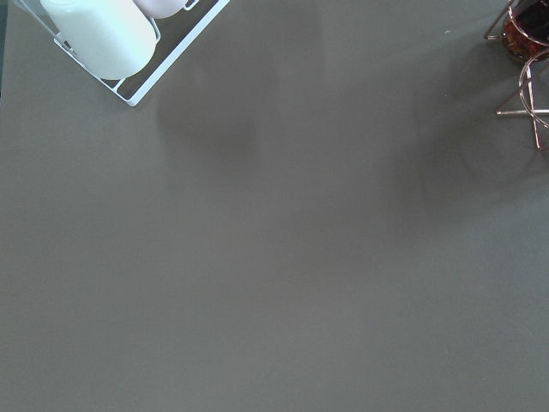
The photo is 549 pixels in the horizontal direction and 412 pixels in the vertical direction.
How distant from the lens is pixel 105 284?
0.430 m

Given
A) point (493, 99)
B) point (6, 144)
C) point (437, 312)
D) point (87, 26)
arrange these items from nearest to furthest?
1. point (87, 26)
2. point (437, 312)
3. point (493, 99)
4. point (6, 144)

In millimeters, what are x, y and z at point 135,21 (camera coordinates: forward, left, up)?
(359, 125, 168)

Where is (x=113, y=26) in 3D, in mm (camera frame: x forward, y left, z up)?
(339, 137, 155)

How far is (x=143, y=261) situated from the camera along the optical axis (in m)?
0.431

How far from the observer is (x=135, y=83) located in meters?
0.464

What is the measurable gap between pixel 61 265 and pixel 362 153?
0.351 m

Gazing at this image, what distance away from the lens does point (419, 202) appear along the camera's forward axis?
0.418m

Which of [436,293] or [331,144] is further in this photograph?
[331,144]

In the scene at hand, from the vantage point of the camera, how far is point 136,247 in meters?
0.435

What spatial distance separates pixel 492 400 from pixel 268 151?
334 millimetres

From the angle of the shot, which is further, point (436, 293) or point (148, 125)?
point (148, 125)

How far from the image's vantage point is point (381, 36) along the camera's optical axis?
1.489 ft

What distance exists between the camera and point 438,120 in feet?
1.417

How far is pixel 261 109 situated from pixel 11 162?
298 mm

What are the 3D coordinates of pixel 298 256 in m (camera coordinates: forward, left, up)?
(0.419, -0.025, -0.050)

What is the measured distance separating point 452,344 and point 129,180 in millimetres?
381

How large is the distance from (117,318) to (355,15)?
43.0 cm

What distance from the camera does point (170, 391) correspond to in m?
0.406

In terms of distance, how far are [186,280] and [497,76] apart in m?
0.402

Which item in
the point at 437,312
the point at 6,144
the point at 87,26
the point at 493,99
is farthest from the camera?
the point at 6,144

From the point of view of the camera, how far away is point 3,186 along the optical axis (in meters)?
0.459
